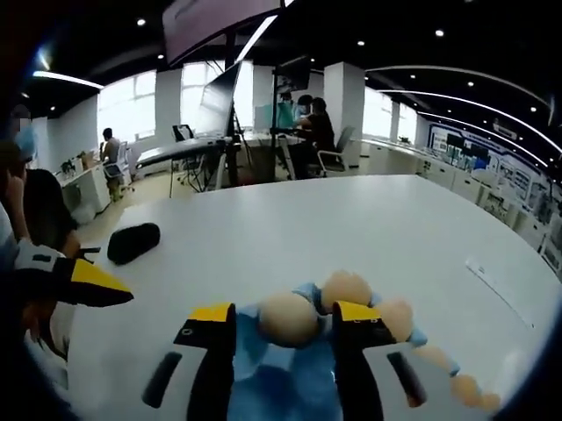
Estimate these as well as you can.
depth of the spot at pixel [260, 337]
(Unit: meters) 0.111 m
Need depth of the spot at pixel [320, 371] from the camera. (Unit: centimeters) 8.9 cm
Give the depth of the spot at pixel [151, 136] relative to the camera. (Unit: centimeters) 326.0 cm
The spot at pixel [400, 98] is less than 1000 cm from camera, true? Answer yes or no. Yes
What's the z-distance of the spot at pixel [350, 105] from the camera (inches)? 138.8 in
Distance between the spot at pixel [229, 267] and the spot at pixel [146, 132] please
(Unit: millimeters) 4821 mm
